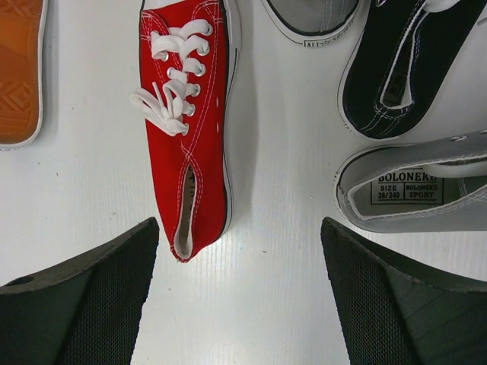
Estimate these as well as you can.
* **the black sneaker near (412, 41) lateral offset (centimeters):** right by 11
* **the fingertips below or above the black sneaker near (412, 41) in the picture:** below
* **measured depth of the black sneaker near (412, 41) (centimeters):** 18
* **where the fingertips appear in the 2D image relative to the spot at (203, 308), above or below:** above
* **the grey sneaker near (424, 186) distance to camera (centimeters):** 22
